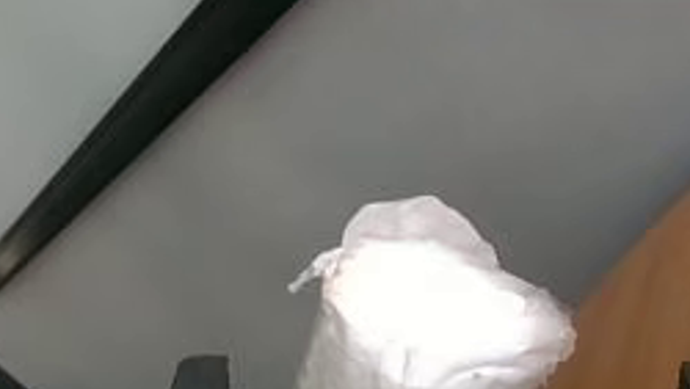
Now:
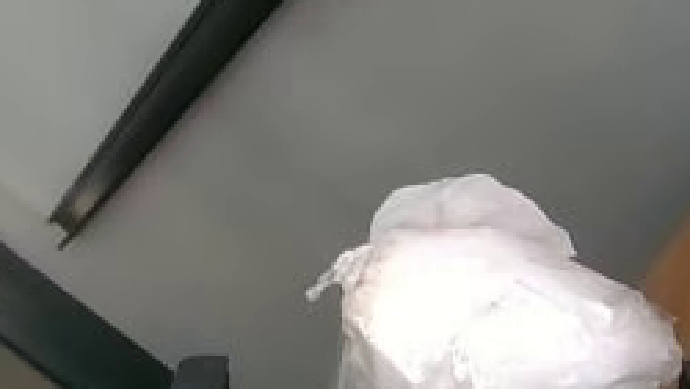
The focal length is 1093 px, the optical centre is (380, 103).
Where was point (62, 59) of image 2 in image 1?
[0, 114]
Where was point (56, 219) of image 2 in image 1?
out of view
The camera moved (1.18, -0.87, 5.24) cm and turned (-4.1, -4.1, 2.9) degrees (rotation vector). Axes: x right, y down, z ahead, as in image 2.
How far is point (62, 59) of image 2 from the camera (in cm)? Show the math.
In image 1: (0, 114)
Lens distortion: small
Without the rotation = (0, 114) rotated by (4.1, 4.1, -2.9) degrees = (84, 53)
Parallax in x = 84 - 62 = 22 px
Pixels from centre = 84 - 380 = -296 px
Depth = (focal length * move right - pixels from centre * move ahead) / parallax = (1093 * 1.18 - (-296) * 5.24) / 22 = (1289.74 - (-1551.04)) / 22 = 2840.78 / 22 = 129.1 cm
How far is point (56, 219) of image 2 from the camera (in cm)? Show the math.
In image 1: out of view, so can't triangulate
Depth ~ 185.7 cm
